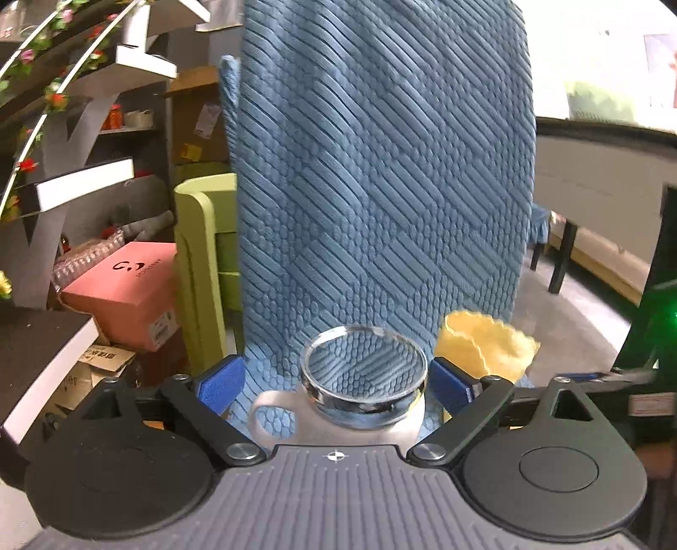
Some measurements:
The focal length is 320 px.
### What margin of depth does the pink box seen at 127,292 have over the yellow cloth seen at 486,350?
29.6 cm.

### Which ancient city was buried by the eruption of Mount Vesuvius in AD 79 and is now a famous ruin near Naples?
The city was Pompeii.

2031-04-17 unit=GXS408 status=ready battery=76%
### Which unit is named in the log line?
Unit GXS408

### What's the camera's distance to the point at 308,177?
29.7 cm.

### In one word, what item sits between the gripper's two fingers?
Mug

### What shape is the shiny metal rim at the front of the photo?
The shiny metal rim is round, like a ring.

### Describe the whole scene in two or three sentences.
A gripper with blue pads reaches around a white handled mug in a cluttered indoor space. Behind it hangs a blue quilted fabric, with a yellow wavy-edged item to the right. Shelves decorated with artificial flowers, a pinkish box and a green piece of furniture stand on the left.

